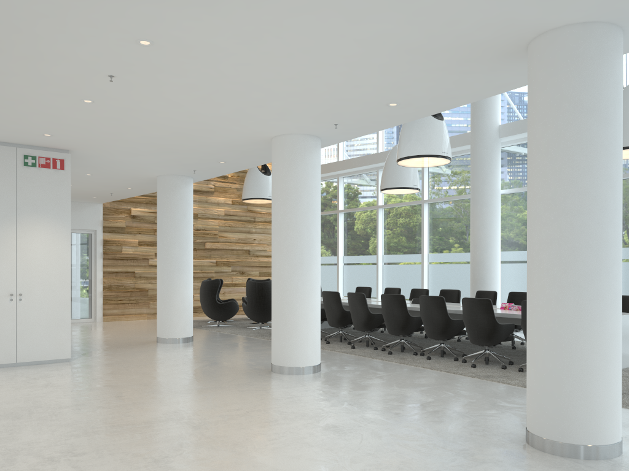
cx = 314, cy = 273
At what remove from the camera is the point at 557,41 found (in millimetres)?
3940

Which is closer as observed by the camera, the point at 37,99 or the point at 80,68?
the point at 80,68

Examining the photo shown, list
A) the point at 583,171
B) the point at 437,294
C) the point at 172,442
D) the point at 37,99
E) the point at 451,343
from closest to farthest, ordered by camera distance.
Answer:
1. the point at 583,171
2. the point at 172,442
3. the point at 37,99
4. the point at 451,343
5. the point at 437,294

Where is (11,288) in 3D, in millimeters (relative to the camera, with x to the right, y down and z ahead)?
(-4182, 212, 7514)

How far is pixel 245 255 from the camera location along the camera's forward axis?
16732mm

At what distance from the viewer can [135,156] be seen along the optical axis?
331 inches

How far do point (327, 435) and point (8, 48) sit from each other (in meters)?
4.01

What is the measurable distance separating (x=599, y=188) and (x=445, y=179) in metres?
10.3

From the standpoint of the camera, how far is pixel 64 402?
550cm

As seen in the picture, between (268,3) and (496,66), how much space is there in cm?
216

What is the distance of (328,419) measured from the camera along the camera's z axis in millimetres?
4903

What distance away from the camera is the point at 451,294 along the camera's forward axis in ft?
35.9

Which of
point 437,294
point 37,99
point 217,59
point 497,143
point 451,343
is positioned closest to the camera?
point 217,59

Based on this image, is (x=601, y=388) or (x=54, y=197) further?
(x=54, y=197)

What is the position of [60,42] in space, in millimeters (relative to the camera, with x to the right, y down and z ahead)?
(-1963, -1785, 4211)

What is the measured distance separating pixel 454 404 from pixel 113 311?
36.6 feet

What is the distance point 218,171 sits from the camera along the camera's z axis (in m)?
9.63

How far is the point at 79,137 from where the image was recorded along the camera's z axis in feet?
23.7

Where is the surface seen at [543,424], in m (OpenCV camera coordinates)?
(1.69, 1.12, 4.02)

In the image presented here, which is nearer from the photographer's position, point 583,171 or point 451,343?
point 583,171

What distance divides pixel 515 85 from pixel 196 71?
2972 millimetres

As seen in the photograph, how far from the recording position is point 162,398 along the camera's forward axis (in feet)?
18.6

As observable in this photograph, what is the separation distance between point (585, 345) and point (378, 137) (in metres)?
12.3
